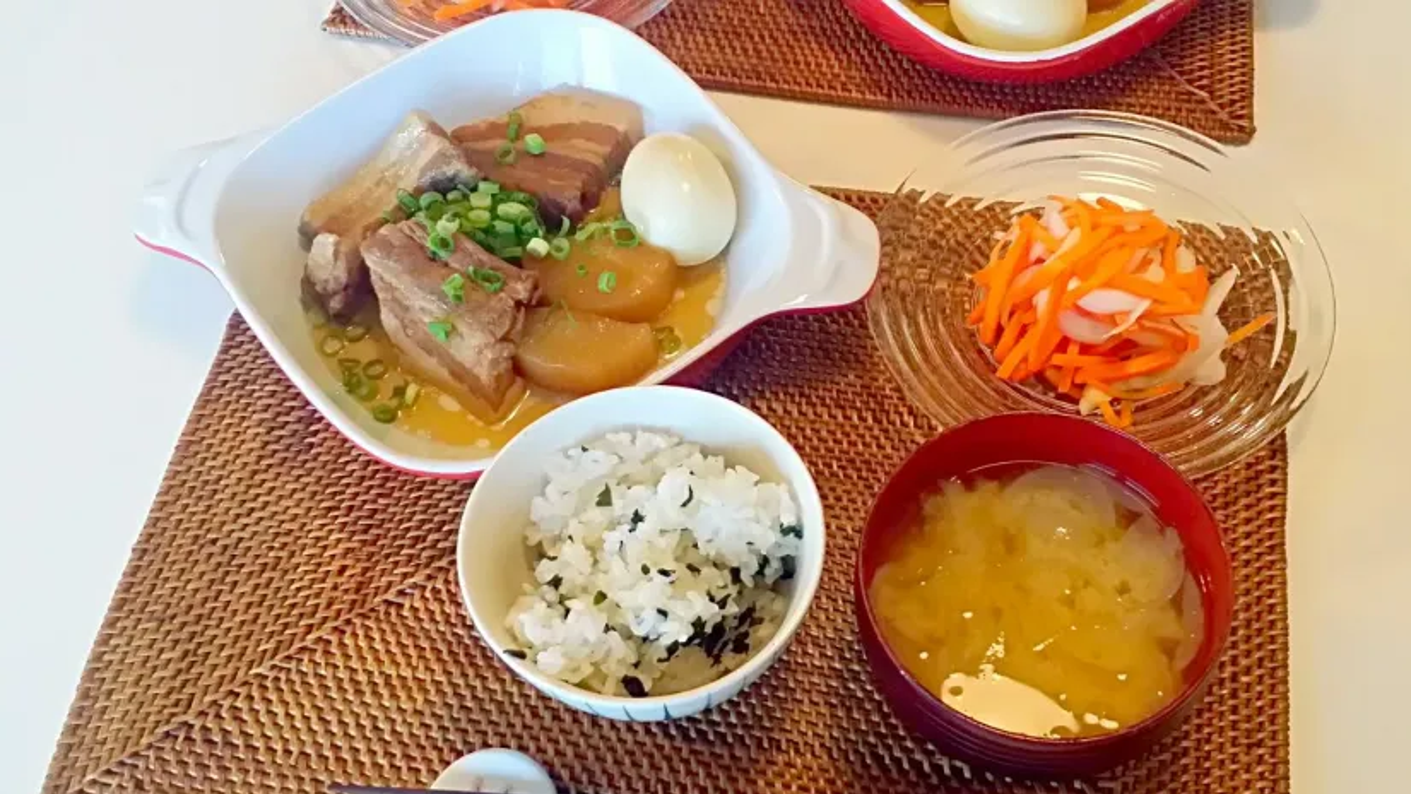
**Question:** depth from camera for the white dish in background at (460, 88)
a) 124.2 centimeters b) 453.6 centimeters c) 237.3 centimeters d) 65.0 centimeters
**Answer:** d

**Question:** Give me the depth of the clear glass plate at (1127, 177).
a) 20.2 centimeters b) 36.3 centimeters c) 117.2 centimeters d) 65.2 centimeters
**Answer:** d

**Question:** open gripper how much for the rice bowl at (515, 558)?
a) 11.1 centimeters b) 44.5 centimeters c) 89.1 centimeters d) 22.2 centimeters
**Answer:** a

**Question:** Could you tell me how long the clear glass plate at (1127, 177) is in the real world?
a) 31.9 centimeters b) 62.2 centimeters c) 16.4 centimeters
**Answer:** c

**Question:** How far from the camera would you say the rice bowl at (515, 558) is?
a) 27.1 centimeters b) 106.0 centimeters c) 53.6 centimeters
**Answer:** c

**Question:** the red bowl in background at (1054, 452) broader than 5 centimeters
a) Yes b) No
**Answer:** a

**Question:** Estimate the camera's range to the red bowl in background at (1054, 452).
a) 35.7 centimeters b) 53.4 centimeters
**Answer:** b

